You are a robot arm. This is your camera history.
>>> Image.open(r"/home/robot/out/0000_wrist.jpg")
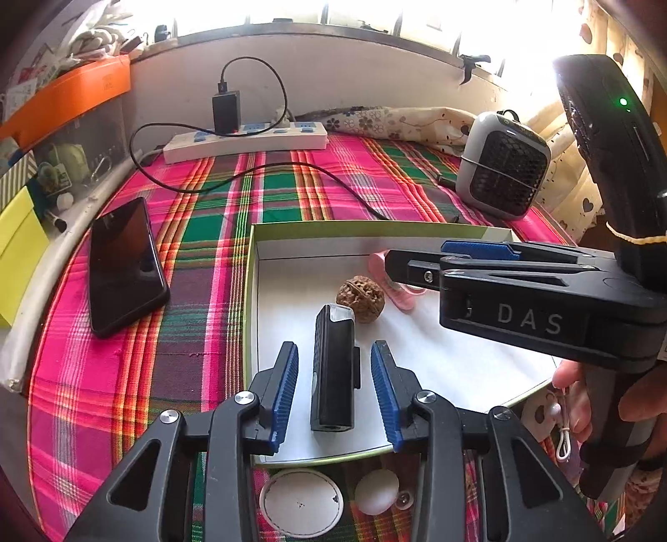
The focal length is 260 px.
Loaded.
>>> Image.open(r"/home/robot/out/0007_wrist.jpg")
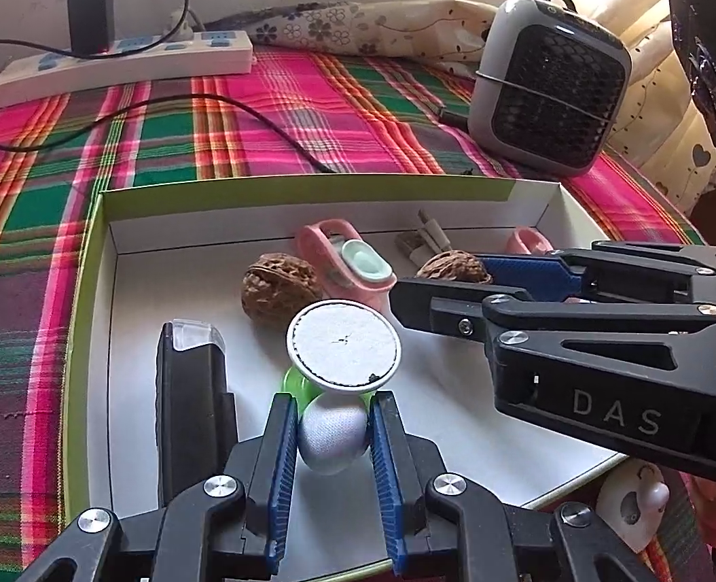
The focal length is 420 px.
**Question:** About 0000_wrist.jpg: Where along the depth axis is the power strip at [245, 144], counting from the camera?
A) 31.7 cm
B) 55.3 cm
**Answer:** A) 31.7 cm

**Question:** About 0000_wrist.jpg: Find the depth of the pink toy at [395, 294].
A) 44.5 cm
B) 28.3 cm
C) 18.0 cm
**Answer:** C) 18.0 cm

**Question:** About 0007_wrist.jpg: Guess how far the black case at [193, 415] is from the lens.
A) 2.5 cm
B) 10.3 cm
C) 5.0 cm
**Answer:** B) 10.3 cm

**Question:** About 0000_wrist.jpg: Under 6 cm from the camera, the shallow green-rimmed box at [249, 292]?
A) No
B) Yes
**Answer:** A) No

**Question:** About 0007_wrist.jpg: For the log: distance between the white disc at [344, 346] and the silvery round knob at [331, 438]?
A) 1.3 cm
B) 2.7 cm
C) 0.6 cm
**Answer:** B) 2.7 cm

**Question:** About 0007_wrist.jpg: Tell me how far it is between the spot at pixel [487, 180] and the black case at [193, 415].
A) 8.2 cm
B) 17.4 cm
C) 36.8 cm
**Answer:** B) 17.4 cm

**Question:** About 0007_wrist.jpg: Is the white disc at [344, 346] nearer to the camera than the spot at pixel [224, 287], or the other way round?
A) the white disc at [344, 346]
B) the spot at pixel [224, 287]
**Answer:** A) the white disc at [344, 346]

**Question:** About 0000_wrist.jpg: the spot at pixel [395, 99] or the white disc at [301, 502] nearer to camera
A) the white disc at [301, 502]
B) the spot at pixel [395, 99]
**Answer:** A) the white disc at [301, 502]

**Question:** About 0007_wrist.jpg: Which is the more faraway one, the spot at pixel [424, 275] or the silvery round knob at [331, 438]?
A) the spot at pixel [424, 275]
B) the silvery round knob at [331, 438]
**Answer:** A) the spot at pixel [424, 275]

